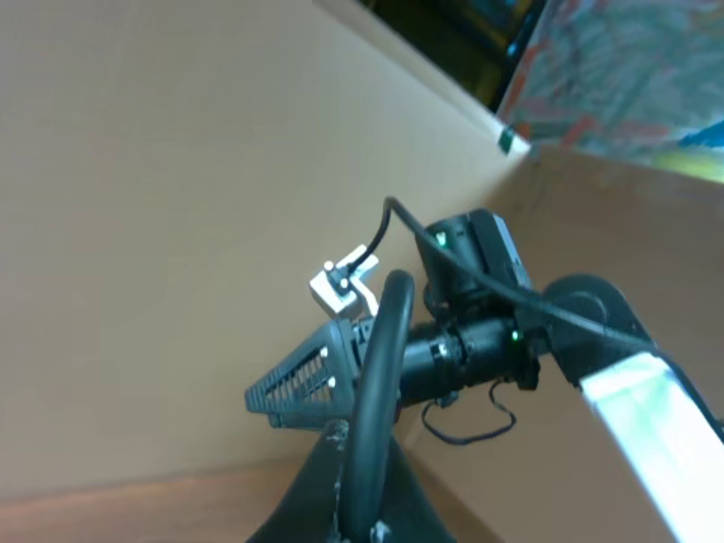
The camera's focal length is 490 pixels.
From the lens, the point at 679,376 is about 11.9 in away.
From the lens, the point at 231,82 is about 23.4 in away.
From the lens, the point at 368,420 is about 2.9 in away.
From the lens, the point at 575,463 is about 35.9 in away.
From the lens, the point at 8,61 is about 17.8 in away.
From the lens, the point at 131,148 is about 21.8 in away.
